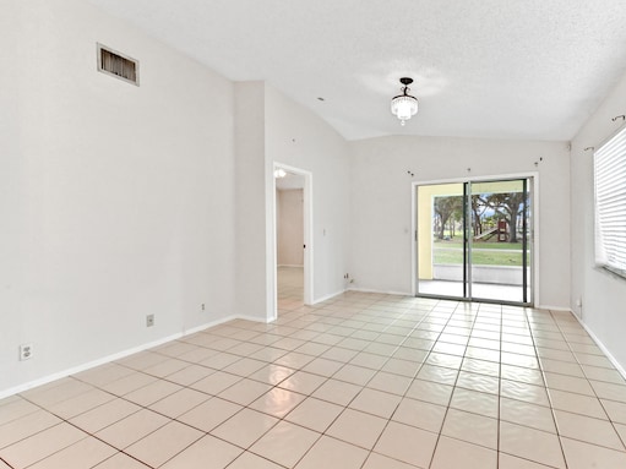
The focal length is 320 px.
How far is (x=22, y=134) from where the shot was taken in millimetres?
2651

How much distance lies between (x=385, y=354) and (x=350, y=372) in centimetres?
55

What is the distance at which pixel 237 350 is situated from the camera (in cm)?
332

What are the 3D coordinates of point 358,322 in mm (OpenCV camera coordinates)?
(614, 1160, 4174)

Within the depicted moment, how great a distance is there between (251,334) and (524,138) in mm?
4711

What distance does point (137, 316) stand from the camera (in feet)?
11.1

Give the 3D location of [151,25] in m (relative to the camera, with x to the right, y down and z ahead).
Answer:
(-1.53, -2.01, 3.30)

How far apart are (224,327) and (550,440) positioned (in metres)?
3.40

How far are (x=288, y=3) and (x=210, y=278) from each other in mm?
3017

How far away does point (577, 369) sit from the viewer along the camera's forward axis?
2.57m

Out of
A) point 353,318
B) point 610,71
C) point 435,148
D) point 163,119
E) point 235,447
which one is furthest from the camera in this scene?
point 435,148

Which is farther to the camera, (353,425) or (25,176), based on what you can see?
(25,176)

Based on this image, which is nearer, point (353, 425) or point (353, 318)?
point (353, 425)

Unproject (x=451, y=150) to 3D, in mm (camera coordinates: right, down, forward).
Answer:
(2345, -1417, 5244)

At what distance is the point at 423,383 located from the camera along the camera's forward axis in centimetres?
247

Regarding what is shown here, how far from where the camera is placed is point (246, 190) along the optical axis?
4.37 metres

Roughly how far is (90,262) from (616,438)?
404 centimetres

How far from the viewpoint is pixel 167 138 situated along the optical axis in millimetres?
3660

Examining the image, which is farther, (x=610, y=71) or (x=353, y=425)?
(x=610, y=71)

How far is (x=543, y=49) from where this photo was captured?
2.24 meters

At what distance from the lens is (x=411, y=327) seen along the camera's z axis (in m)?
3.91

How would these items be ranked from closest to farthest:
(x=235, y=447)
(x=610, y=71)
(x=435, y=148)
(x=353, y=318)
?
1. (x=235, y=447)
2. (x=610, y=71)
3. (x=353, y=318)
4. (x=435, y=148)

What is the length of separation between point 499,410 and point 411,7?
2788mm
